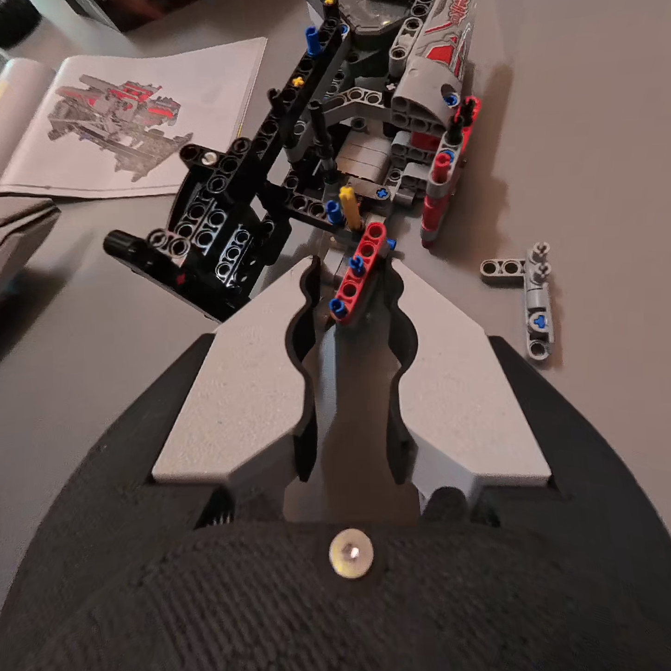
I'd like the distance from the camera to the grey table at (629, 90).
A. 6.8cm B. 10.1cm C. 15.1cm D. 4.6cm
C.
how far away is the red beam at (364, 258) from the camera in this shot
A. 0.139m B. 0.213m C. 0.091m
A.
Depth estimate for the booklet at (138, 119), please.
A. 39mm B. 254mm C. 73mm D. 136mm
B.
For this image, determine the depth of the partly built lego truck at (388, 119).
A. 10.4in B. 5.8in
B.
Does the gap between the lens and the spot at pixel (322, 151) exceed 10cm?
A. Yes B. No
A.
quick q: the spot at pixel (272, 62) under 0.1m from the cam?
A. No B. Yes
A.
